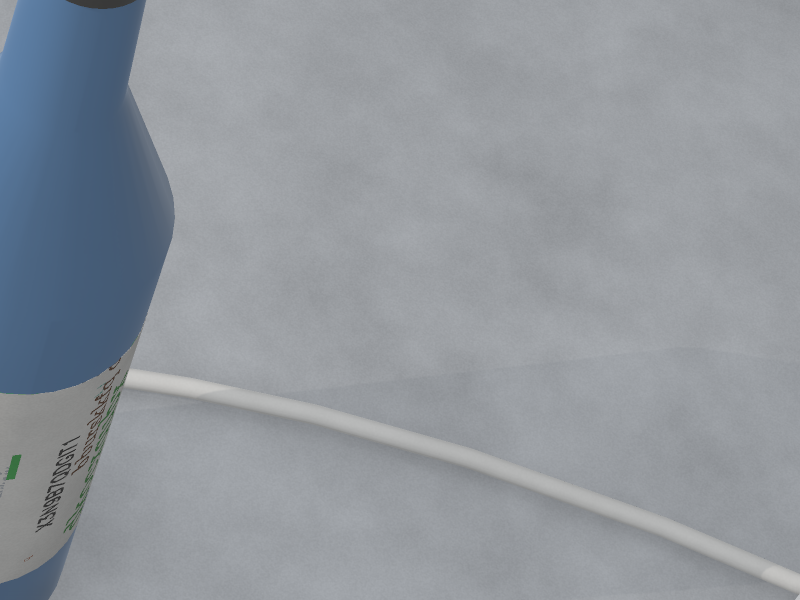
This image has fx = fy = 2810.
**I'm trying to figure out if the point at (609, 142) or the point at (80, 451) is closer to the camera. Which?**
the point at (80, 451)

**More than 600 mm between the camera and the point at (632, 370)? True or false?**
true

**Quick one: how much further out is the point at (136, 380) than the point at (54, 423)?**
164 mm

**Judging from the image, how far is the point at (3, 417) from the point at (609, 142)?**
357 mm

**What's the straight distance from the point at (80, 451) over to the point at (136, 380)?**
138 mm

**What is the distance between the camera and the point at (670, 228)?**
1031 mm

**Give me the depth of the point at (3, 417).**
755 mm

